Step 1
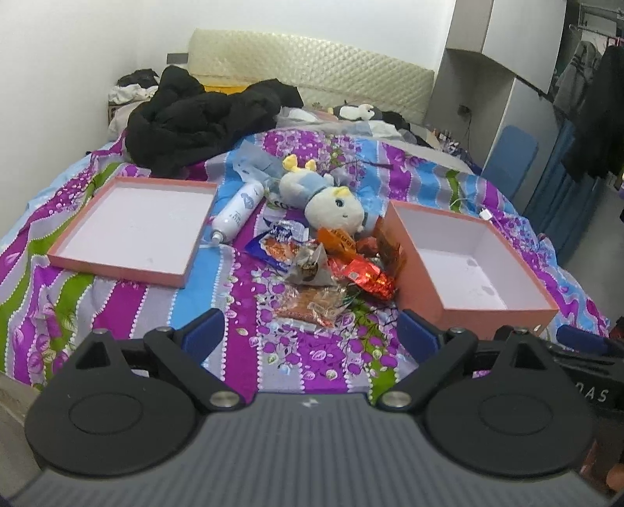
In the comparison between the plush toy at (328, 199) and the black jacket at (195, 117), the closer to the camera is the plush toy.
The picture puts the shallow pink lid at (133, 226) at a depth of 56.2 centimetres.
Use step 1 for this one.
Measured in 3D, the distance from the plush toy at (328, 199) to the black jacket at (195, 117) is 55.4 centimetres.
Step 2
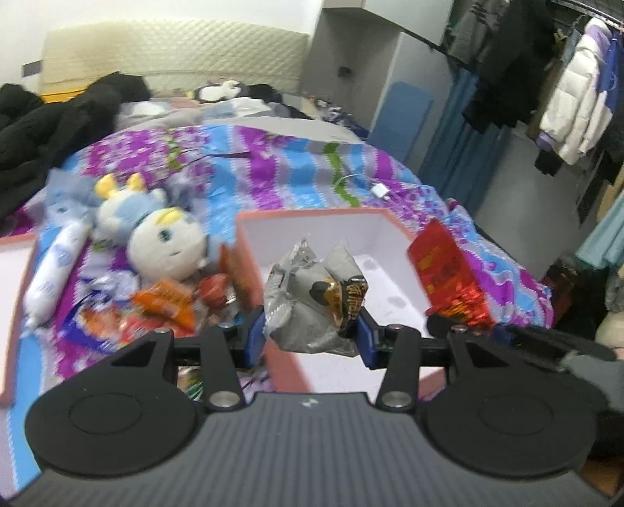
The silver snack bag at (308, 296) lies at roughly 14.6 centimetres from the camera.
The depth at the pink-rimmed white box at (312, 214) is 51.8 centimetres.
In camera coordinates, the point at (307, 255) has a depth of 16.3 centimetres.
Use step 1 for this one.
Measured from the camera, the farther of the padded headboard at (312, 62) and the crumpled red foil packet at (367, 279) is the padded headboard.
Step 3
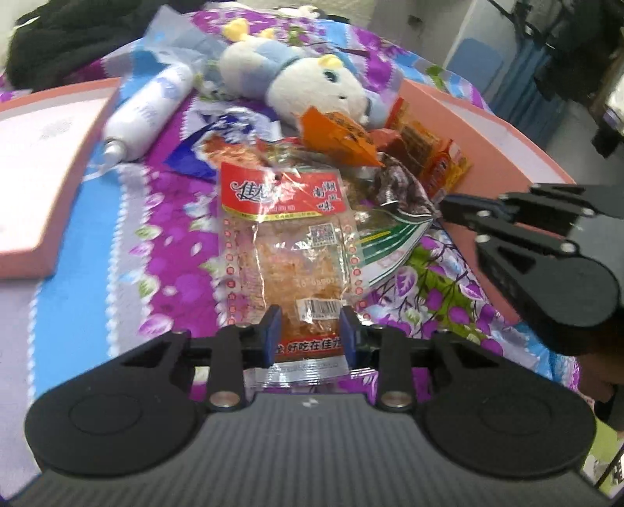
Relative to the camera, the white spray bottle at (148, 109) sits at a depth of 25.3 centimetres.
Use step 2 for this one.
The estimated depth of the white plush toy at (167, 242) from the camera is 40.3 centimetres.
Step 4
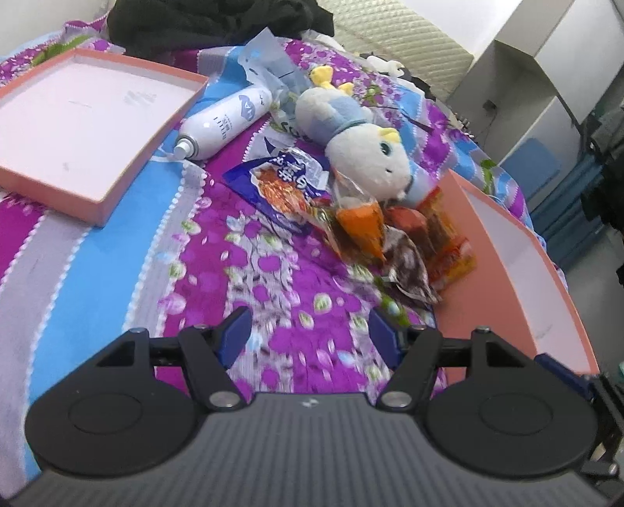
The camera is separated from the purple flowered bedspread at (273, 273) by 28.0 centimetres.
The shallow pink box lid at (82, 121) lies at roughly 26.9 centimetres from the camera.
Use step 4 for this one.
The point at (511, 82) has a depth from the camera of 160.2 centimetres.
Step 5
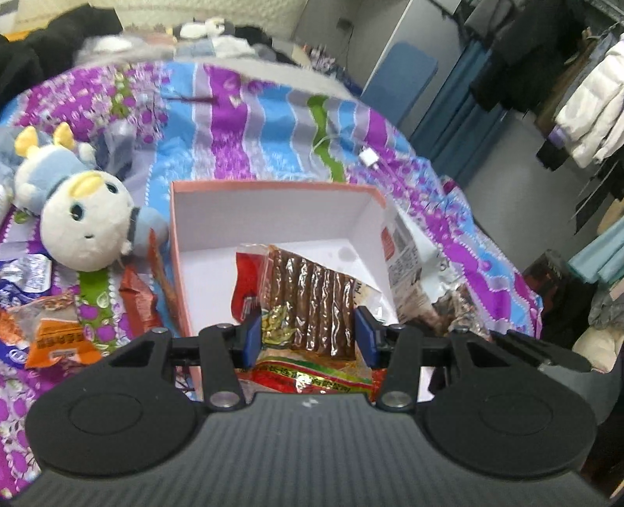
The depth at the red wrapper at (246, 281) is 15.3 centimetres.
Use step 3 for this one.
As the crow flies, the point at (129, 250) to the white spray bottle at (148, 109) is 16.6 centimetres.
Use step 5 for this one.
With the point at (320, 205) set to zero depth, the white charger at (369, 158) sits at 32.3 centimetres.
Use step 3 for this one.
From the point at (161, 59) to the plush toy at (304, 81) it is 22.2 centimetres.
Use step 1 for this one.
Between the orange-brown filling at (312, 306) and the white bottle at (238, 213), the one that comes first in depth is the orange-brown filling.
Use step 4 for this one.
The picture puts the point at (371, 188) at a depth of 40.3 centimetres.
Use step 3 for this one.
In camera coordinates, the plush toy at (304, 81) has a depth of 32.0 centimetres.
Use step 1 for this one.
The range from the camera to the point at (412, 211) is 65.9 centimetres.
